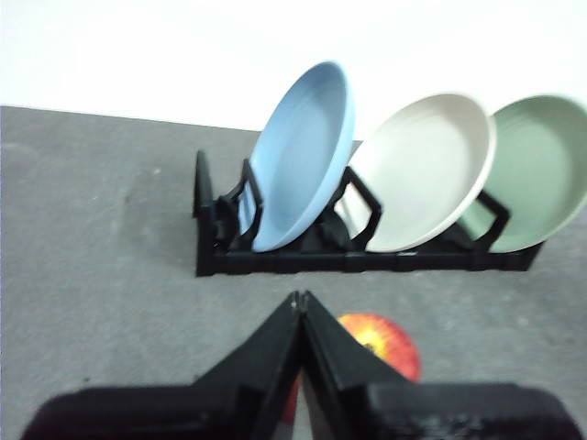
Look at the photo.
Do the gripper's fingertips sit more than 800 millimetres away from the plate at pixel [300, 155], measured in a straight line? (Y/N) N
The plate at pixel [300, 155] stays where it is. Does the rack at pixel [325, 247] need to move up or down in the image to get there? up
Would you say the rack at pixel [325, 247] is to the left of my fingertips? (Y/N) N
